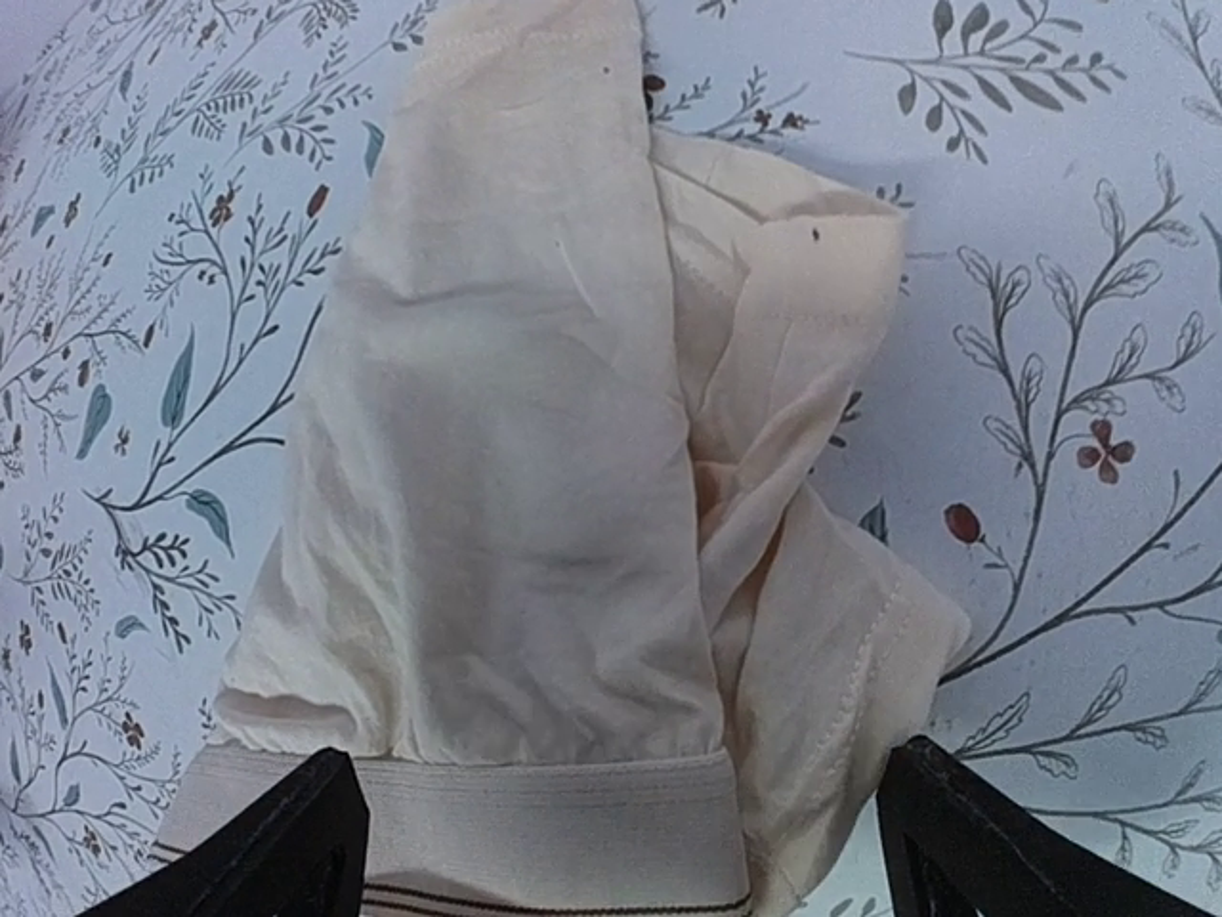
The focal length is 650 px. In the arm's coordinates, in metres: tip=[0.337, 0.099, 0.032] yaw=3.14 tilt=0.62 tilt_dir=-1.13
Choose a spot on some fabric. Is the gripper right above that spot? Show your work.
Fabric: at (558, 558)
Spot straight below the gripper: (627, 779)
Offset right in the picture: about -0.015 m
Offset up in the picture: about 0.036 m
Picture right, in the arm's axes = (cos(yaw), sin(yaw)) = (cos(3.14), sin(3.14)) = (-1.000, 0.002)
Picture up, in the arm's axes = (-sin(yaw), cos(yaw)) = (-0.002, -1.000)
Move = offset right * picture right + offset up * picture up = -0.015 * (-1.000, 0.002) + 0.036 * (-0.002, -1.000) = (0.015, -0.036) m
Target = tip + move = (0.337, 0.099) + (0.015, -0.036) = (0.352, 0.063) m
Distance to move = sqrt(0.015^2 + (-0.036)^2) = 0.039 m
Lined up (within 0.02 m)? 0.039 >= 0.02, so no
